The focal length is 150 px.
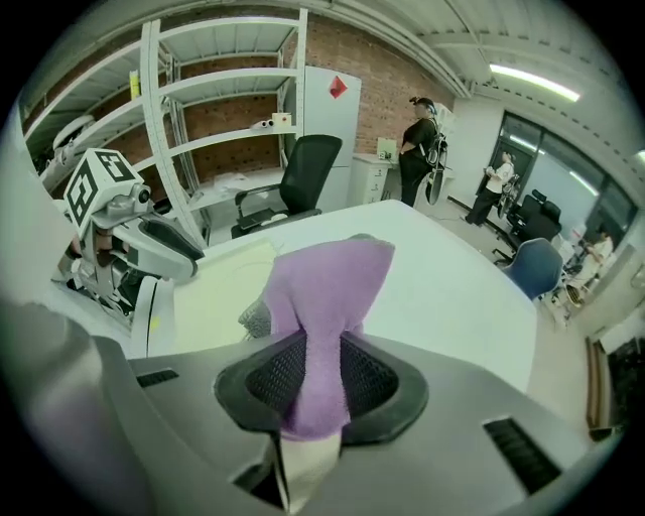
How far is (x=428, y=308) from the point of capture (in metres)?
0.231

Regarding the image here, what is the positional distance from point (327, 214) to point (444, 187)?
4.364m

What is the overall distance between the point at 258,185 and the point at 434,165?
73.37 inches

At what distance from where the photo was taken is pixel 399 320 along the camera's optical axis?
0.217 meters

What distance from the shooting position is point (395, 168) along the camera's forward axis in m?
1.918

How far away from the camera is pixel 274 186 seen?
1.030 metres

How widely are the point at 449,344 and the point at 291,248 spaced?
13.57 inches

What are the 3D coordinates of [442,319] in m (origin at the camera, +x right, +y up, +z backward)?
(0.207, -0.111, -0.215)

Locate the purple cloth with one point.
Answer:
(328, 287)

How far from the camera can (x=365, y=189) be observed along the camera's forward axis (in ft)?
5.938

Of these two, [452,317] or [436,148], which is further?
[436,148]

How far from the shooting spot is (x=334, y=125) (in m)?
1.089

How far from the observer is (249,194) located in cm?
94.7

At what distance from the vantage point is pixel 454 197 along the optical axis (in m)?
2.979

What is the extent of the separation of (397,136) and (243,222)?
9.365ft

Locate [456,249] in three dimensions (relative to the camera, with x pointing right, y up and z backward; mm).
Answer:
(373, 21, -352)

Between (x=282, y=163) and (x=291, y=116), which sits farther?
(x=282, y=163)

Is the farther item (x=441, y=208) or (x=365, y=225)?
(x=441, y=208)
